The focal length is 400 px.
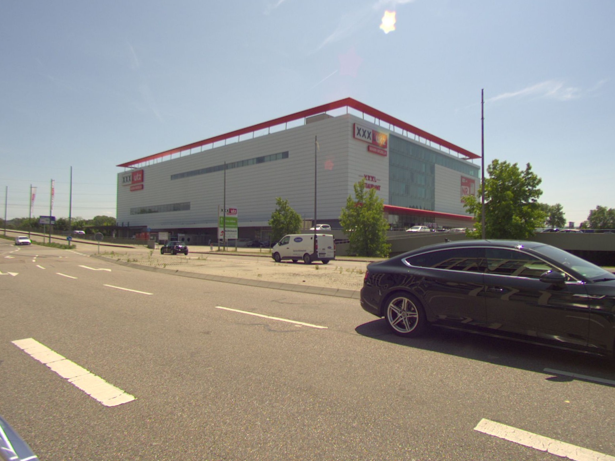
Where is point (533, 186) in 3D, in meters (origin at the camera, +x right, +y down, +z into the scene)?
(16.55, -3.08, 28.87)

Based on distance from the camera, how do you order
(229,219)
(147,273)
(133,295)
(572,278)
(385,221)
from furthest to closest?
(229,219), (385,221), (147,273), (133,295), (572,278)

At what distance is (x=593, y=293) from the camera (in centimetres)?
411

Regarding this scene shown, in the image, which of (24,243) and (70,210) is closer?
(70,210)

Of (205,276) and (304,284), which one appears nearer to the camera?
(304,284)

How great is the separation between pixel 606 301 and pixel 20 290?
1302 cm

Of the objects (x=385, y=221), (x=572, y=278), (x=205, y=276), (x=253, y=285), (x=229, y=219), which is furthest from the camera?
(x=229, y=219)

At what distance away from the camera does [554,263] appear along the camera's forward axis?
4589mm

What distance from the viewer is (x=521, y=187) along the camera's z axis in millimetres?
30050

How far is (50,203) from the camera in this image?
229 ft

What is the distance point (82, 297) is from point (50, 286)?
304cm

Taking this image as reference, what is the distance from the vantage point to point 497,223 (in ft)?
101

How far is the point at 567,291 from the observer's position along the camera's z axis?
4.26 m

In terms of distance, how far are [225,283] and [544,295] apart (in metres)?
10.0

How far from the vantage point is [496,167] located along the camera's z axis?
30757 mm

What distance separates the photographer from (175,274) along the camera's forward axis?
51.1 ft

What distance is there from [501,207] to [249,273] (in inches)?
853

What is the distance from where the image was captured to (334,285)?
10.6 metres

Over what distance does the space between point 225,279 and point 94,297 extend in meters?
4.21

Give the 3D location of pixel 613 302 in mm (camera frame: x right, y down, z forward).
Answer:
(3097, 711, 4000)

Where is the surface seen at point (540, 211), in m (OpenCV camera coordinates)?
(17.36, -1.38, 29.35)

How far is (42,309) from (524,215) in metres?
30.5

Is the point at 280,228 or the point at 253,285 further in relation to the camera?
the point at 280,228
